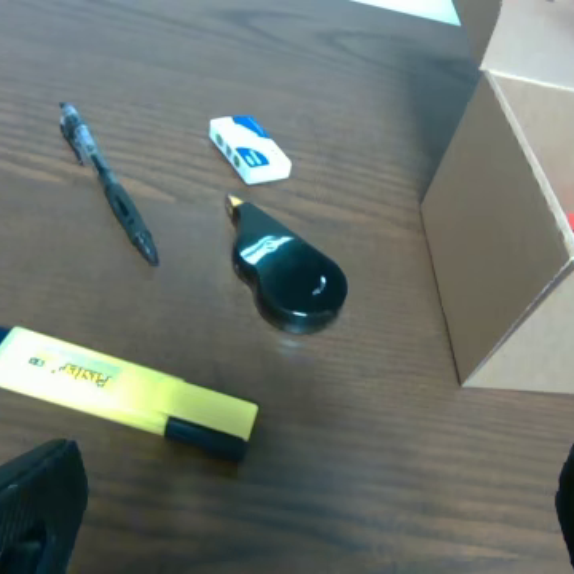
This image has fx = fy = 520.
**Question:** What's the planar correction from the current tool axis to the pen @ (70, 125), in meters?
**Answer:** It's 0.149 m to the left and 0.024 m up.

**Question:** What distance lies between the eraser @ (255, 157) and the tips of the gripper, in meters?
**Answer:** It's 0.250 m.

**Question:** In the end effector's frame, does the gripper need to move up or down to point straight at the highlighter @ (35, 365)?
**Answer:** Go down.

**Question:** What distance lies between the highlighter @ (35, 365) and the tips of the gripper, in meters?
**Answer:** It's 0.158 m.

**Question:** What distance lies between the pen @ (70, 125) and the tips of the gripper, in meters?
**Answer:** It's 0.291 m.

